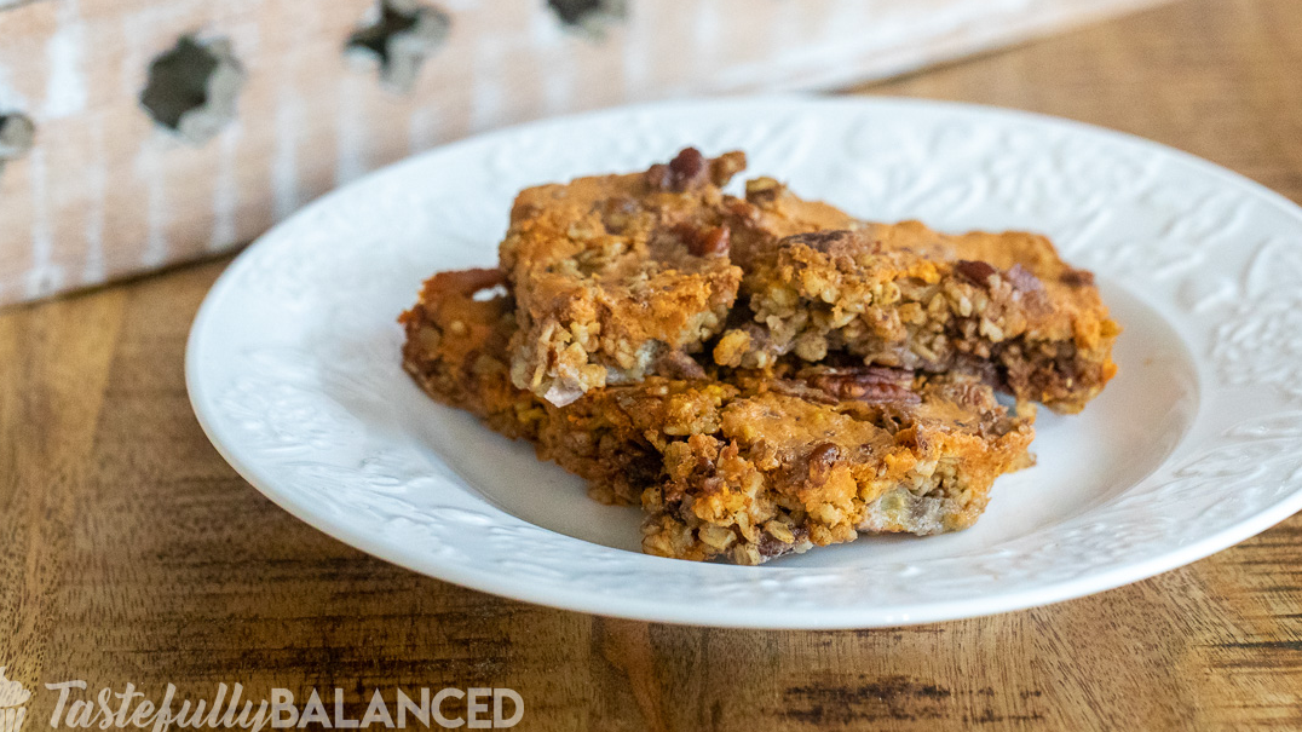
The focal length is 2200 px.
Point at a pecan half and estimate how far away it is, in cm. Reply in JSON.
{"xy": [866, 384], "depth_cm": 37.5}
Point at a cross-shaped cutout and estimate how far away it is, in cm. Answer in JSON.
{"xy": [399, 36], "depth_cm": 48.9}
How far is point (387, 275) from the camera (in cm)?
43.0
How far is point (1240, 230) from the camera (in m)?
0.432
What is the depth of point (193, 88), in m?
0.466
